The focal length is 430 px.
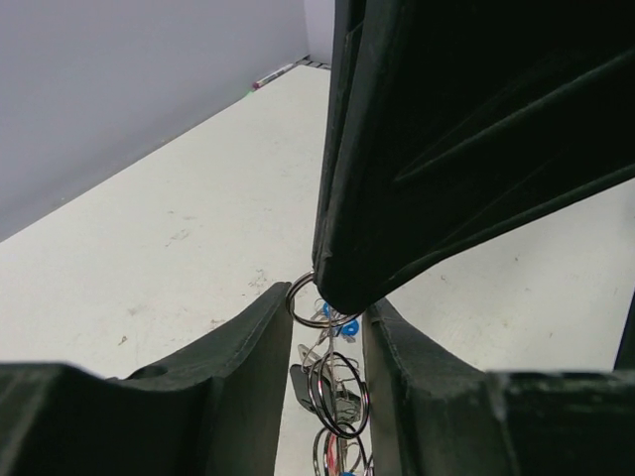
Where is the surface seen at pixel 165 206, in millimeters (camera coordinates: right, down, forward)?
(-214, -44, 619)

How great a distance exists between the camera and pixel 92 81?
0.660m

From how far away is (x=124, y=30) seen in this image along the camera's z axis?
26.24 inches

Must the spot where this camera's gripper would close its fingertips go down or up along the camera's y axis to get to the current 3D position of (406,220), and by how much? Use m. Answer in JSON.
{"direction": "up", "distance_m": 0.023}

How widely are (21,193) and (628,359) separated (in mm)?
783

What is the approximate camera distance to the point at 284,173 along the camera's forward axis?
2.122 feet

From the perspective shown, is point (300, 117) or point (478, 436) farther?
point (300, 117)

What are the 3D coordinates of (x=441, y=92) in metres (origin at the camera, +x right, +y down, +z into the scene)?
(0.023, -0.027, 0.077)

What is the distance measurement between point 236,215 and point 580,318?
425 millimetres

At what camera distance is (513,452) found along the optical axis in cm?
2.9

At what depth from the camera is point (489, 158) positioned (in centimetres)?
8.5

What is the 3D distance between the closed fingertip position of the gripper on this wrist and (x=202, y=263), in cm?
40.1

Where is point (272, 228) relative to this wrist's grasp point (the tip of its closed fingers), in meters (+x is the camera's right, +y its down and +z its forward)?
(-0.060, -0.031, 0.409)

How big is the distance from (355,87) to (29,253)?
0.623 metres

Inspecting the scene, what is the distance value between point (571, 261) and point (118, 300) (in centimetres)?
51.5

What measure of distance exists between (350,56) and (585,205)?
21.80 inches

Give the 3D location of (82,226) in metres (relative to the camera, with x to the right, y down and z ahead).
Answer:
(-0.321, -0.016, 0.605)

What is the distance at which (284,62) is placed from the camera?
96.8cm

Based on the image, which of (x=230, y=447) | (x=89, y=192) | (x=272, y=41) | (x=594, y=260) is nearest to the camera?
(x=230, y=447)

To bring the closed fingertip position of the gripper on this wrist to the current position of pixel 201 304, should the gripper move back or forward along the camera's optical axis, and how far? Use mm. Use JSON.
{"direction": "forward", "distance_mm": 329}

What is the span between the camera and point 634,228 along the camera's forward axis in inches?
19.35

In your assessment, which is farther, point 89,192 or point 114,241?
point 89,192

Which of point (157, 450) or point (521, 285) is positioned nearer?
point (157, 450)

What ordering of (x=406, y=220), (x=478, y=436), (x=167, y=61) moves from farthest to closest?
(x=167, y=61) > (x=406, y=220) > (x=478, y=436)

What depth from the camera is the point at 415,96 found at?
0.254 ft

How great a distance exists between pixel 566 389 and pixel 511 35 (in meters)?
0.064

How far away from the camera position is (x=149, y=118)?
2.487ft
